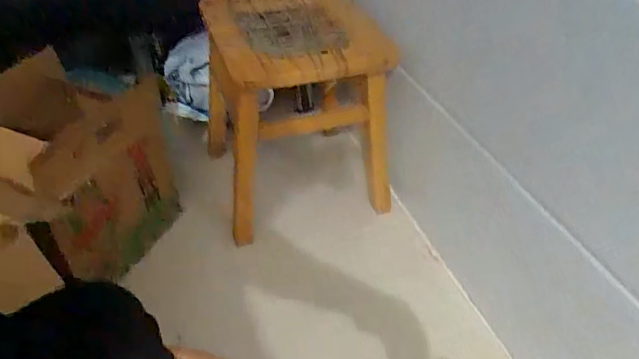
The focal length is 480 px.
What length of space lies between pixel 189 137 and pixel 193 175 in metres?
0.103

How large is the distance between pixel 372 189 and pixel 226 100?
0.399m

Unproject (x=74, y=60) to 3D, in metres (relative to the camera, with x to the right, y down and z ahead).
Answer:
(-0.614, -0.298, 1.188)

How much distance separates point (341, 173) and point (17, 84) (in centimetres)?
65.2

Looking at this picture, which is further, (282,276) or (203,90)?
(203,90)

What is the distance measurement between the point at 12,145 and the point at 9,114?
2.17 inches

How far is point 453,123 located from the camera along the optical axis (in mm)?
922

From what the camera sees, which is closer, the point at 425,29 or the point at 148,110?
the point at 425,29

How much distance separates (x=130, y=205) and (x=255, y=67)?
1.218 ft

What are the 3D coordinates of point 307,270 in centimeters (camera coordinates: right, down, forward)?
(-2.3, 17.8, 93.7)

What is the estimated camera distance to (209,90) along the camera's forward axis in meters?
1.118

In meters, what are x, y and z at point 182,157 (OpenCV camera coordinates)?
(-0.359, -0.057, 1.248)

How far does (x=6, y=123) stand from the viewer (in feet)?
2.533

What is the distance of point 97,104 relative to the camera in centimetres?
88.9

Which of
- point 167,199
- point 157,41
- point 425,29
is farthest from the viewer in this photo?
point 157,41

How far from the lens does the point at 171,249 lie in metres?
1.020

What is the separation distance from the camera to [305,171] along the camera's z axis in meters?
1.175

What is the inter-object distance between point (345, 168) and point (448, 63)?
0.343 m

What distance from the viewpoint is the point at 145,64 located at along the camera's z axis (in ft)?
5.009

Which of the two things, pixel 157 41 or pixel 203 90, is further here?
pixel 157 41

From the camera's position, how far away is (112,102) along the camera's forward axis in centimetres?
90.0

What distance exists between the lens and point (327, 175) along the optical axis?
1.116 metres

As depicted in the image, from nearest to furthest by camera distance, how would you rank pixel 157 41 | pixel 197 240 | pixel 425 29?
1. pixel 425 29
2. pixel 197 240
3. pixel 157 41
